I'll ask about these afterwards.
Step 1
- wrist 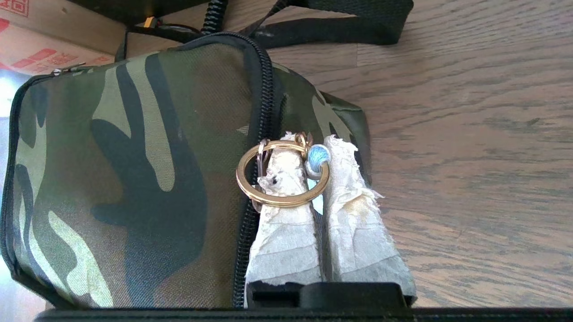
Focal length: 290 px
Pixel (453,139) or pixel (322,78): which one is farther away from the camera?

pixel (322,78)

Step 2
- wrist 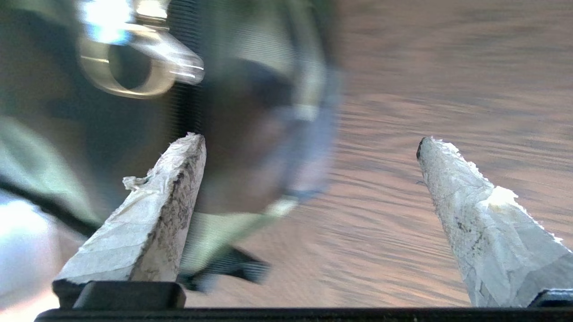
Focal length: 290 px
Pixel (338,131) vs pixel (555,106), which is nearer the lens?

pixel (555,106)

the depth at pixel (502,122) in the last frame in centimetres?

19.7

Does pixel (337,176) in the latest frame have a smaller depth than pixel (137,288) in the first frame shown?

No.

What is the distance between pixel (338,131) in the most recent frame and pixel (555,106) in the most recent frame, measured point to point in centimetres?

14.7

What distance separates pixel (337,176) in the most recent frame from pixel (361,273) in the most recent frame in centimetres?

9.3

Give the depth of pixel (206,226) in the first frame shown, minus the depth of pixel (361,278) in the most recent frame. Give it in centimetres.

-12.2

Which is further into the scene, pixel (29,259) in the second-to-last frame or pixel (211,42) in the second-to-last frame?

pixel (29,259) in the second-to-last frame

